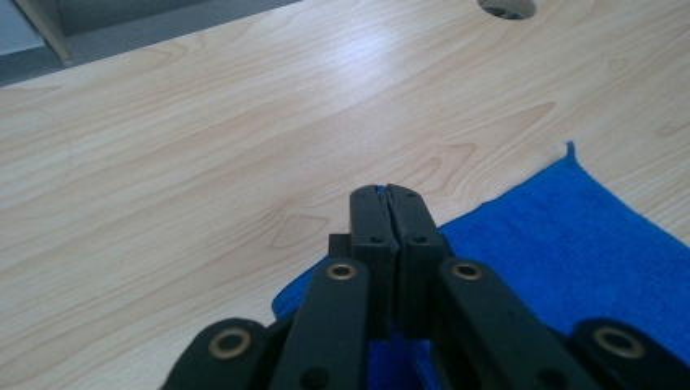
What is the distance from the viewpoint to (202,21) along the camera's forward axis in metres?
1.24

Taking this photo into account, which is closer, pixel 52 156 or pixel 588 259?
pixel 588 259

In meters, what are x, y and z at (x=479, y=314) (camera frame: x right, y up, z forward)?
(0.023, -0.020, 0.060)

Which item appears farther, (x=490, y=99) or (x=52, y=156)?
(x=490, y=99)

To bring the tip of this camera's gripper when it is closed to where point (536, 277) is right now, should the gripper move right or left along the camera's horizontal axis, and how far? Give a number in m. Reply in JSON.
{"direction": "right", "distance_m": 0.079}

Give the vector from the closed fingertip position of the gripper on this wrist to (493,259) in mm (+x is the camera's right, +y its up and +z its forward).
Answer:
(62, -23, 55)

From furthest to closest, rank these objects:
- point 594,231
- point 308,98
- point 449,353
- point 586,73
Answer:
point 586,73, point 308,98, point 594,231, point 449,353

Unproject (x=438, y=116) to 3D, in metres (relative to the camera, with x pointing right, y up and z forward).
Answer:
(0.058, 0.049, 0.221)

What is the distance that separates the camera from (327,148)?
204 mm

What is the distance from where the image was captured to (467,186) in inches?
7.59

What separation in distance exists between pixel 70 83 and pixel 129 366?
189 mm

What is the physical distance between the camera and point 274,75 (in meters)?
0.24

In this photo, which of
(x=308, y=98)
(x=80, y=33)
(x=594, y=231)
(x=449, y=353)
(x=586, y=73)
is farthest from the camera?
(x=80, y=33)

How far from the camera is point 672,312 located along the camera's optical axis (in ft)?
0.51

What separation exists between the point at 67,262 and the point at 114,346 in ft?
0.16

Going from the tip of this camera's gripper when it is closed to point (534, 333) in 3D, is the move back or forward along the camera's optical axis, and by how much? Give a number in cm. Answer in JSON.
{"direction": "back", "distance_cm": 5.8}

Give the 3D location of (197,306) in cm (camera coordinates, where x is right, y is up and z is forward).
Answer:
(-6.4, -4.9, 15.3)

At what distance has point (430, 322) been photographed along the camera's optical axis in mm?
81

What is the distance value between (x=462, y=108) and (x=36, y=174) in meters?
0.25

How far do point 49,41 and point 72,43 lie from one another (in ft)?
0.39

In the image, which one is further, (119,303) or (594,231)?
(594,231)

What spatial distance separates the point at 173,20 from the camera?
123.6 cm

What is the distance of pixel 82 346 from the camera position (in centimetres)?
14.3

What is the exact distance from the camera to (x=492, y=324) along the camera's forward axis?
58 mm

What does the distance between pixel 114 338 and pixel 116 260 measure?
36 millimetres

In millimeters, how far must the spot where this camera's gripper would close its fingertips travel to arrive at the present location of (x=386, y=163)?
91

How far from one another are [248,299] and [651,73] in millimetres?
309
